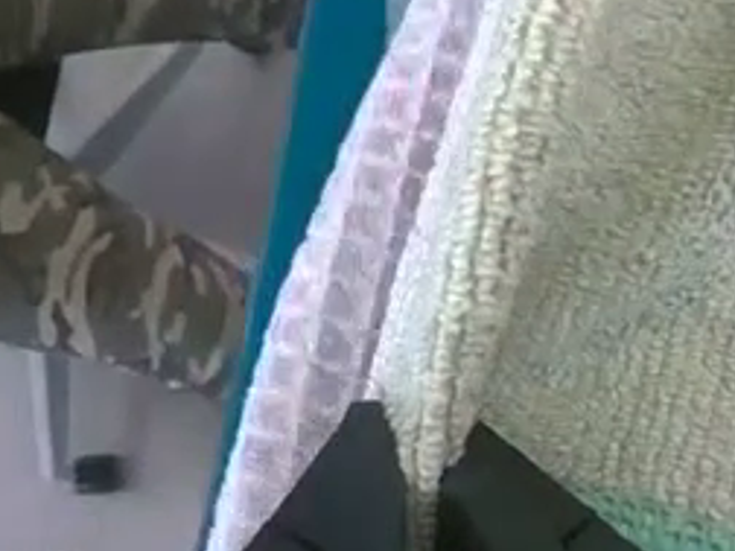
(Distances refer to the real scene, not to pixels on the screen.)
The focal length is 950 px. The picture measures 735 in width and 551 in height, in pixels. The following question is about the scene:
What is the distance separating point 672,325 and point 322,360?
0.06m

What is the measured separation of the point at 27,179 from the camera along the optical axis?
0.66 meters

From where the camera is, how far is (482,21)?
11.2 centimetres

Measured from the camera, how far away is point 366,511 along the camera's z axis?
7.8 centimetres

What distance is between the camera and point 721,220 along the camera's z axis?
14.0cm

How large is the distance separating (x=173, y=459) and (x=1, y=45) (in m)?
0.63

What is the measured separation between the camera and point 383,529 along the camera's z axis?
0.246ft

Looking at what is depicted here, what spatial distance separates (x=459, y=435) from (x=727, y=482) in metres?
0.07

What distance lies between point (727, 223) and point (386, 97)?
5.6 cm

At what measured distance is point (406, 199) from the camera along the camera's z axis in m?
0.11

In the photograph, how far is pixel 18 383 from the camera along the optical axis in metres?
1.27

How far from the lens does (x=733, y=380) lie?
14.2cm

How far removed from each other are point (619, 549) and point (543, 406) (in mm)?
63

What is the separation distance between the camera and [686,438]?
5.54 inches

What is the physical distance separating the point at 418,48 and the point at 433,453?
2.01 inches

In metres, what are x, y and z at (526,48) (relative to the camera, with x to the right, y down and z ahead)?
(0.017, -0.025, 0.107)

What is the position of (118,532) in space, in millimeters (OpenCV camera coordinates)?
(-317, 324, 1176)

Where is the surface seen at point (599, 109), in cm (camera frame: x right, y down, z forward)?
(3.0, -2.2, 12.8)
